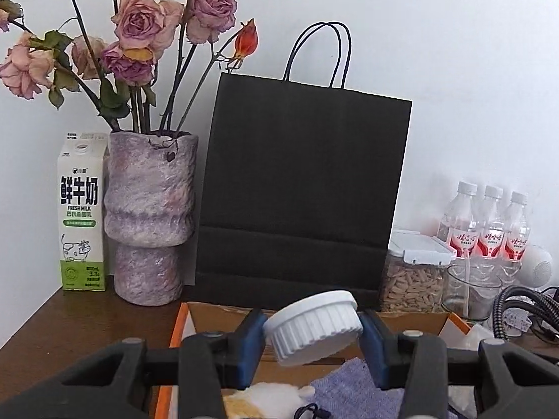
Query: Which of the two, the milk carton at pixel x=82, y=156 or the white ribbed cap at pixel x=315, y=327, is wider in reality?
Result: The milk carton.
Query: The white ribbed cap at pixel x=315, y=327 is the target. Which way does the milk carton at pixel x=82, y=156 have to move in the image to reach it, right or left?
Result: Right.
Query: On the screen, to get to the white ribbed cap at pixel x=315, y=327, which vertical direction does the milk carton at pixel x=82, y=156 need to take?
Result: Down.
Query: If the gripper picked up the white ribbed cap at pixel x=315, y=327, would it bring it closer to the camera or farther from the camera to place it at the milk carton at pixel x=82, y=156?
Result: Farther.
